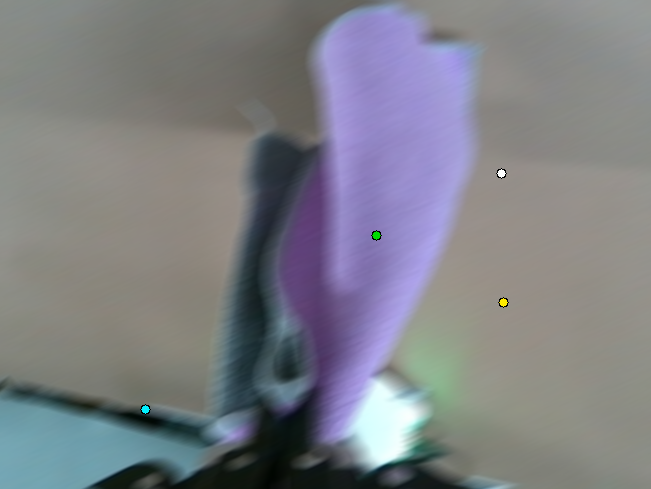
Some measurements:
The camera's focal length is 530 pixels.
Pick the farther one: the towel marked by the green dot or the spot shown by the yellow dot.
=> spot shown by the yellow dot
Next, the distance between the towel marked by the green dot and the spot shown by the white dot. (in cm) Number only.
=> 28.0
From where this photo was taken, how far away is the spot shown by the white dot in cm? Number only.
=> 42.1
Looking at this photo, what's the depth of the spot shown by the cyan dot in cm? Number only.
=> 87.4
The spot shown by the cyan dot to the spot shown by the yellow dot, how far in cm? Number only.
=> 63.0
